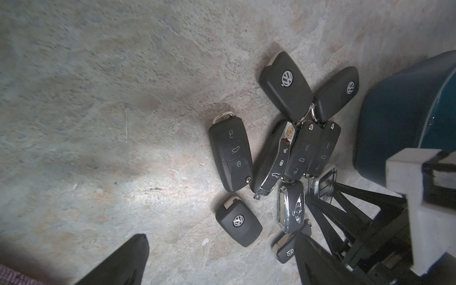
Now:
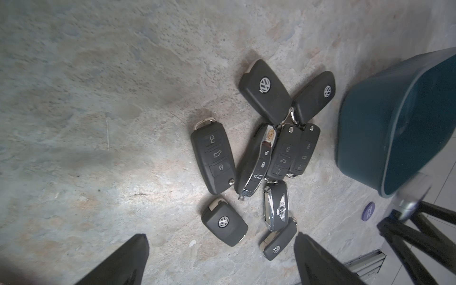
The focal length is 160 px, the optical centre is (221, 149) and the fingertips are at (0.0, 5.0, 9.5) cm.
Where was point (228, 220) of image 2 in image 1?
[243, 220]
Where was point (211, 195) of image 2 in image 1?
[226, 192]
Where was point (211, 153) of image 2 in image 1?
[229, 149]
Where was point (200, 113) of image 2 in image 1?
[218, 107]
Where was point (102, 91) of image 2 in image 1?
[122, 81]
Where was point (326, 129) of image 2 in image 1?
[346, 129]
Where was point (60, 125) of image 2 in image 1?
[81, 114]
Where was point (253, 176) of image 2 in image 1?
[270, 175]
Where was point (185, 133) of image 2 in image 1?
[202, 128]
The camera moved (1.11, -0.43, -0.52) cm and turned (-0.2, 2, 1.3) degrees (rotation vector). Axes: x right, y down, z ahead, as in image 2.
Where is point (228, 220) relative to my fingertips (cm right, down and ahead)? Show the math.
In image 1: (243, 220)
Lens distortion: small
With the camera's turn undone = (243, 220) rotated by (0.2, -2, -1.3) degrees = (239, 219)
Disparity in x = 239 - 228 = 11 px
Pixels from centre = 239 - 221 = 18 px
Depth = (focal length * move right - pixels from centre * move ahead) / disparity = (160 * 1.11 - 18 * (-0.52)) / 11 = (177.6 - (-9.36)) / 11 = 186.96 / 11 = 17.0 cm
Right of the camera ≈ 0.7 cm
Down from the camera ≈ 7.1 cm
From the fingertips = (right, down, depth) - fingertips = (0.7, 7.1, 17.0) - (0.0, 5.0, 9.5) = (0.7, 2.1, 7.5) cm
Between the fingers? no
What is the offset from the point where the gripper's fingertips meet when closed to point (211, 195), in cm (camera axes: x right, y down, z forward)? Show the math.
In image 1: (226, 192)
Lens distortion: small
With the camera's turn undone = (226, 192) rotated by (0.2, -2, -1.3) degrees = (221, 191)
Disparity in x = 221 - 211 = 10 px
Pixels from centre = 221 - 221 = 0 px
Depth = (focal length * move right - pixels from centre * move ahead) / disparity = (160 * 1.11 - 0 * (-0.52)) / 10 = (177.6 - 0) / 10 = 177.6 / 10 = 17.8 cm
Right of the camera ≈ -1.2 cm
Down from the camera ≈ 4.8 cm
From the fingertips = (right, down, depth) - fingertips = (-1.2, 4.8, 17.8) - (0.0, 5.0, 9.5) = (-1.2, -0.2, 8.3) cm
Between the fingers? no
